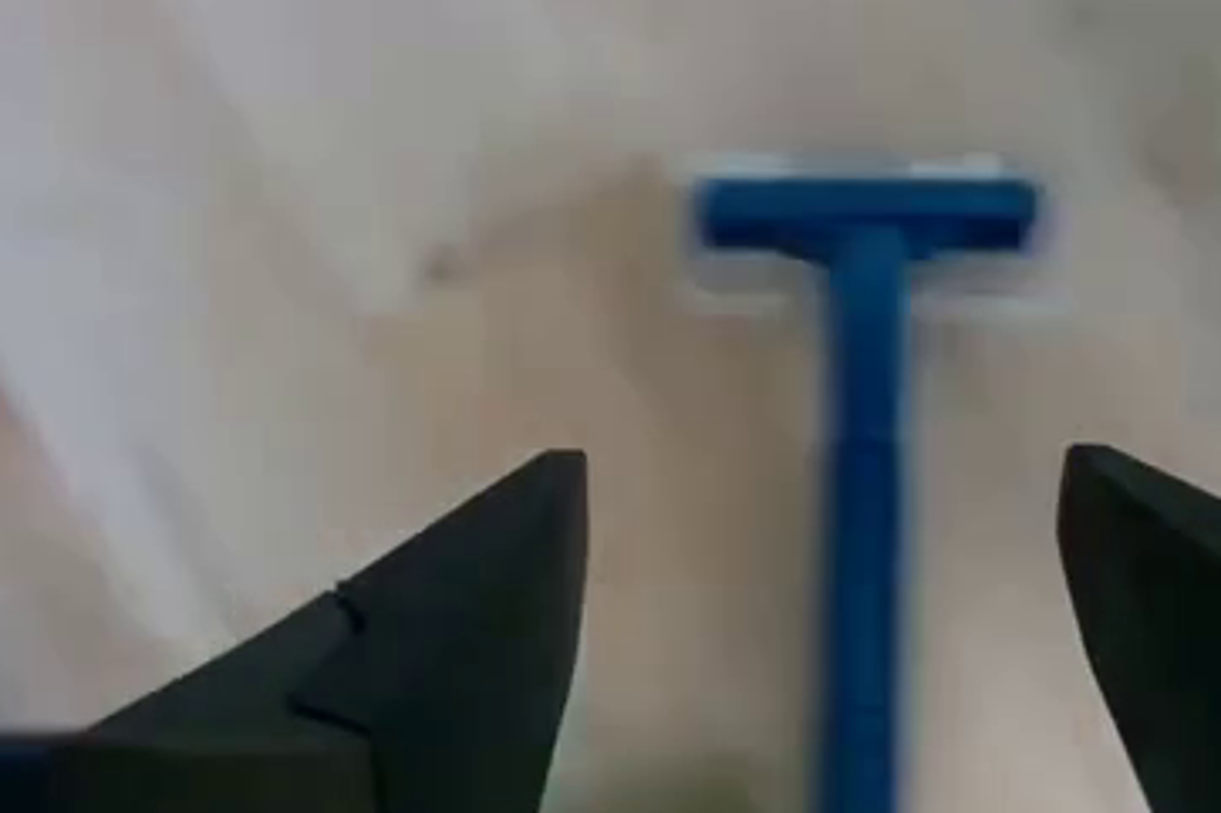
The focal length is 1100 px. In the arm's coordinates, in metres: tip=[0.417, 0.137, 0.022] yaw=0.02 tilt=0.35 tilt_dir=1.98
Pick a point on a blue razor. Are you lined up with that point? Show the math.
Blue razor: pixel (858, 396)
Spot straight below the gripper: (856, 470)
Error right in the image ≈ 0.000 m
Error up in the image ≈ 0.009 m
Image right, in the arm's axes = (cos(yaw), sin(yaw)) = (cos(0.02), sin(0.02)) = (1.000, 0.020)
Image up, in the arm's axes = (-sin(yaw), cos(yaw)) = (-0.020, 1.000)
Move = error right · image right + error up · image up = 0.000 · (1.000, 0.020) + 0.009 · (-0.020, 1.000) = (0.000, 0.009) m
Goal = tip + move = (0.417, 0.137) + (0.000, 0.009) = (0.417, 0.146) m
Distance to move = √(0.000² + 0.009²) = 0.009 m
Lined up (within 0.02 m)? 0.009 < 0.02, so yes
